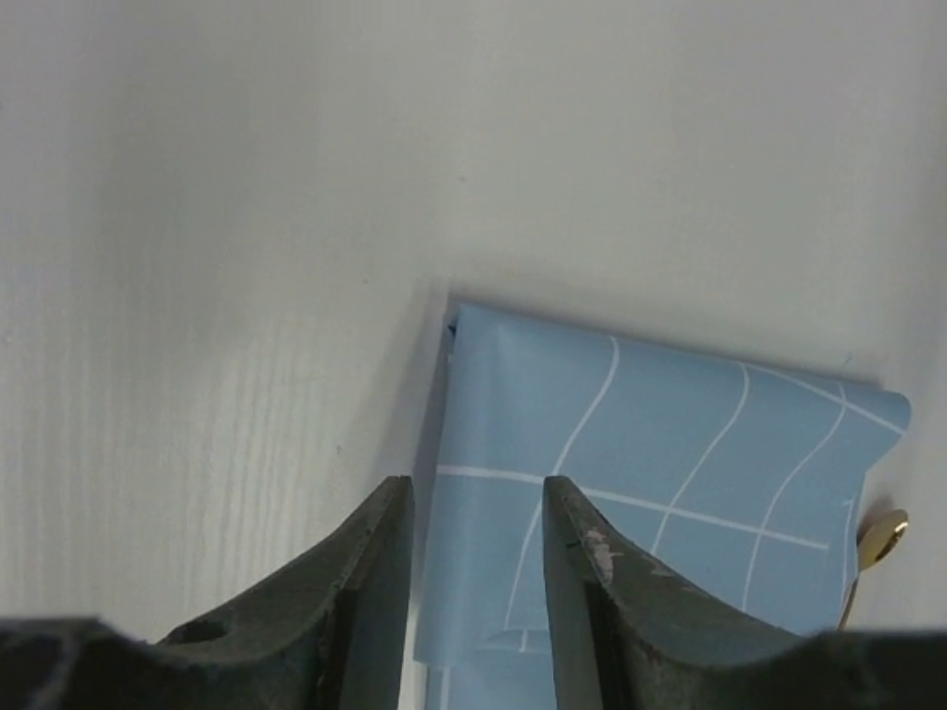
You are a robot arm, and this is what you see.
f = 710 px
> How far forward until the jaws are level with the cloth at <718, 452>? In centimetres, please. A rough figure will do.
about 12 centimetres
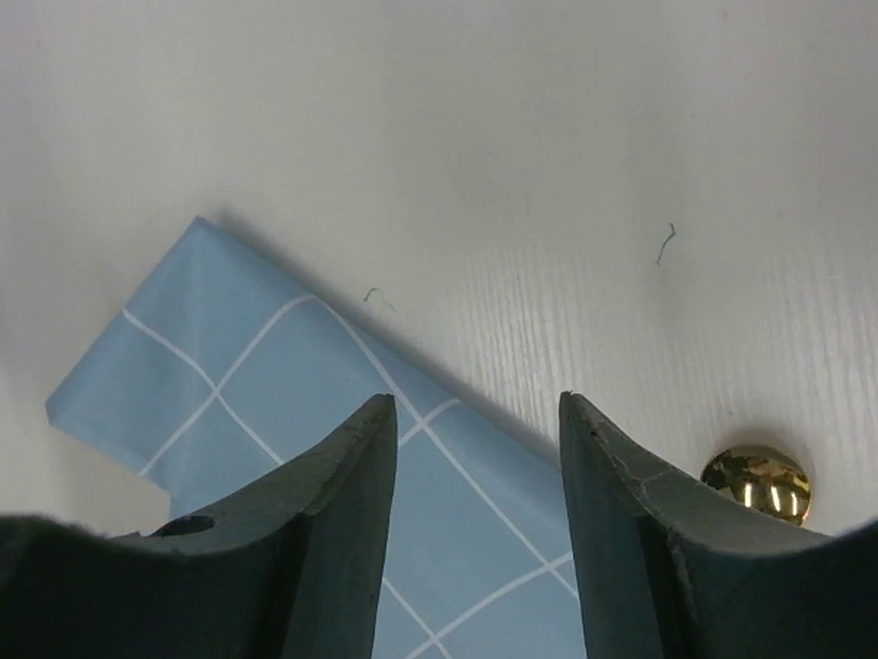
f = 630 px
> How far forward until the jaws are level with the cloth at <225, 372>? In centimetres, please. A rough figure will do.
about 10 centimetres
